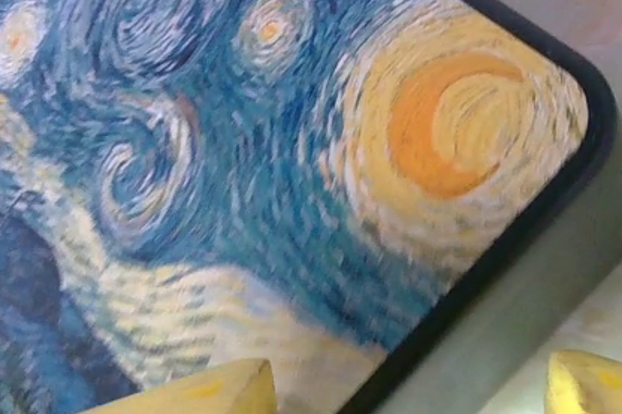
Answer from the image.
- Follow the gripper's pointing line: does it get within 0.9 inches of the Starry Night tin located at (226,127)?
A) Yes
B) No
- B)
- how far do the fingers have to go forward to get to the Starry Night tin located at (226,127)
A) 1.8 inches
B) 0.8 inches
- A)
